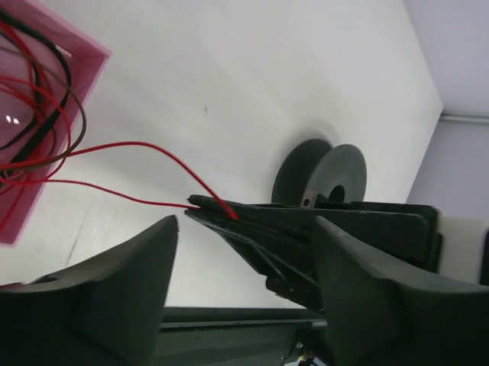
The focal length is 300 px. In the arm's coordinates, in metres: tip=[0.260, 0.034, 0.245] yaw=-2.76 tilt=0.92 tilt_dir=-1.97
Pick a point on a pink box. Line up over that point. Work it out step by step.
Pink box: pixel (85, 56)
Where the gripper would land: (217, 211)
Gap right in the image: about -0.008 m
Gap up in the image: about 0.095 m
Image right, in the arm's axes = (cos(yaw), sin(yaw)) = (cos(-2.76), sin(-2.76)) = (-0.928, -0.372)
Image up, in the arm's axes = (-sin(yaw), cos(yaw)) = (0.372, -0.928)
Move = gap right * image right + gap up * image up = -0.008 * (-0.928, -0.372) + 0.095 * (0.372, -0.928) = (0.043, -0.085) m
Target = tip + move = (0.260, 0.034) + (0.043, -0.085) = (0.303, -0.051) m
Length of the move = sqrt(0.043^2 + (-0.085)^2) = 0.095 m
Lined up to begin with (within 0.02 m)? 0.095 >= 0.02, so no
